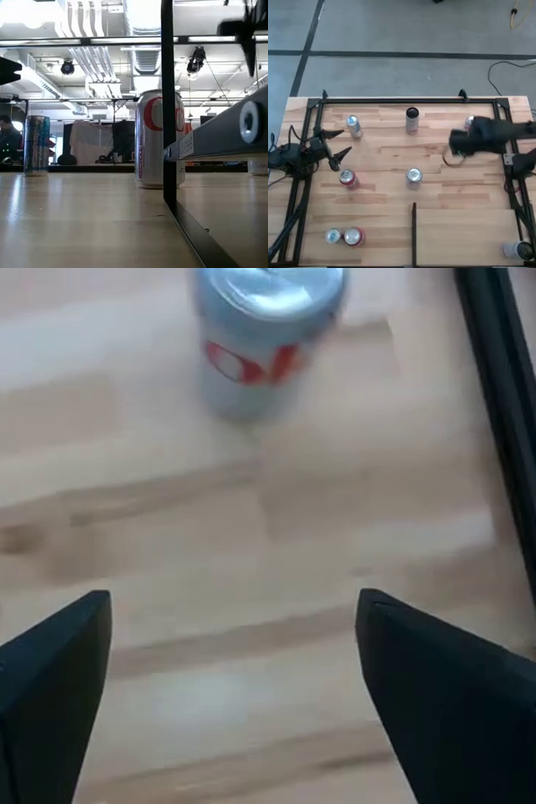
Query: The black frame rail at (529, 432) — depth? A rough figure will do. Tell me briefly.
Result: From the lens, the black frame rail at (529, 432) is about 32 centimeters away.
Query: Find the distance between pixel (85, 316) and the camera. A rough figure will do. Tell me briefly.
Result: In camera coordinates, pixel (85, 316) has a depth of 30 centimeters.
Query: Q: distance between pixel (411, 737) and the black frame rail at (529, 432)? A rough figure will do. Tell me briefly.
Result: As the crow flies, pixel (411, 737) to the black frame rail at (529, 432) is 28 centimeters.
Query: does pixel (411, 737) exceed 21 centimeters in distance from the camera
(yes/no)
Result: no
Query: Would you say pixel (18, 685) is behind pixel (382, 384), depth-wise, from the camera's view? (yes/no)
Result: no
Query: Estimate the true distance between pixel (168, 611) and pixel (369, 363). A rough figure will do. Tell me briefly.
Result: Measured point to point, pixel (168, 611) and pixel (369, 363) are 21 centimeters apart.
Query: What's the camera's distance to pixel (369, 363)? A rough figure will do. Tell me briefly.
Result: From the viewpoint of this photo, pixel (369, 363) is 33 centimeters away.
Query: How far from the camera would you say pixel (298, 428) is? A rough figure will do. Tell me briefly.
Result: The camera sees pixel (298, 428) at a depth of 32 centimeters.
